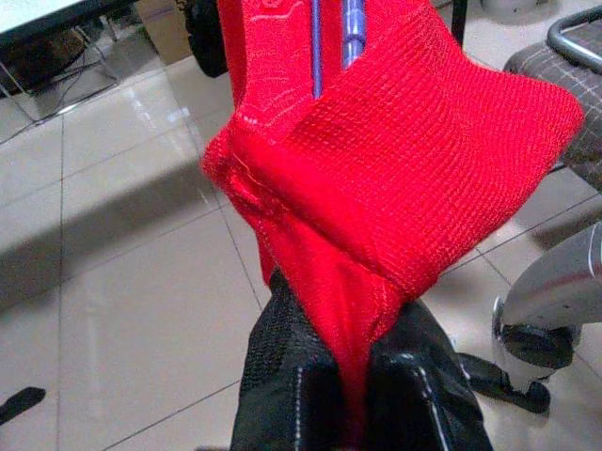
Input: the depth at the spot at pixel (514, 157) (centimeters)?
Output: 6.9 centimeters
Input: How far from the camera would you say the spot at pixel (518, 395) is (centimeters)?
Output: 70.5 centimeters
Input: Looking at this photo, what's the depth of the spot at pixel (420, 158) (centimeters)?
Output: 6.3 centimeters
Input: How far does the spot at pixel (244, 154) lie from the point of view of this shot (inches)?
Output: 2.8 inches
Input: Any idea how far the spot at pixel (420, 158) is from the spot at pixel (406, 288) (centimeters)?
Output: 2.2 centimeters
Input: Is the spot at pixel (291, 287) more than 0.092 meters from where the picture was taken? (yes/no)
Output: No
